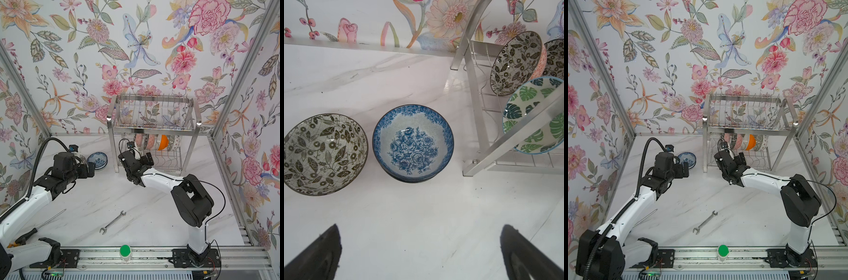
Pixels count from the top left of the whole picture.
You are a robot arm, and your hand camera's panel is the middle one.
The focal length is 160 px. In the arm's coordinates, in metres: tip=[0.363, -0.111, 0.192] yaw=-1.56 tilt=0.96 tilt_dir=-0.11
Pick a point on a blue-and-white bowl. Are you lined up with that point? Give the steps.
Blue-and-white bowl: at (413, 144)
Spot straight below the gripper: (402, 234)
Offset right in the image: about 0.010 m
Offset up in the image: about 0.130 m
Image right, in the arm's axes = (cos(yaw), sin(yaw)) = (cos(-1.56), sin(-1.56)) = (0.011, -1.000)
Image up, in the arm's axes = (-sin(yaw), cos(yaw)) = (1.000, 0.011)
Move = offset right * image right + offset up * image up = 0.010 * (0.011, -1.000) + 0.130 * (1.000, 0.011) = (0.130, -0.009) m
Goal = tip + move = (0.363, -0.111) + (0.130, -0.009) = (0.493, -0.120) m
Length of the move = sqrt(0.130^2 + (-0.009)^2) = 0.130 m
Lined up (within 0.02 m)? 0.130 >= 0.02, so no
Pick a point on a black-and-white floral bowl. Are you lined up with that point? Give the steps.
Black-and-white floral bowl: at (322, 155)
Spot straight below the gripper: (402, 234)
Offset right in the image: about -0.137 m
Offset up in the image: about 0.108 m
Image right, in the arm's axes = (cos(yaw), sin(yaw)) = (cos(-1.56), sin(-1.56)) = (0.011, -1.000)
Image up, in the arm's axes = (-sin(yaw), cos(yaw)) = (1.000, 0.011)
Move = offset right * image right + offset up * image up = -0.137 * (0.011, -1.000) + 0.108 * (1.000, 0.011) = (0.106, 0.138) m
Goal = tip + move = (0.363, -0.111) + (0.106, 0.138) = (0.469, 0.027) m
Length of the move = sqrt(0.106^2 + 0.138^2) = 0.174 m
Lined up (within 0.02 m)? 0.174 >= 0.02, so no
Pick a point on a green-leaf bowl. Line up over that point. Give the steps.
Green-leaf bowl: at (559, 126)
Spot straight below the gripper: (402, 234)
Offset right in the image: about 0.229 m
Offset up in the image: about 0.140 m
Image right, in the arm's axes = (cos(yaw), sin(yaw)) = (cos(-1.56), sin(-1.56)) = (0.011, -1.000)
Image up, in the arm's axes = (-sin(yaw), cos(yaw)) = (1.000, 0.011)
Move = offset right * image right + offset up * image up = 0.229 * (0.011, -1.000) + 0.140 * (1.000, 0.011) = (0.143, -0.227) m
Goal = tip + move = (0.363, -0.111) + (0.143, -0.227) = (0.506, -0.338) m
Length of the move = sqrt(0.143^2 + (-0.227)^2) = 0.268 m
Lined up to begin with (within 0.02 m)? 0.268 >= 0.02, so no
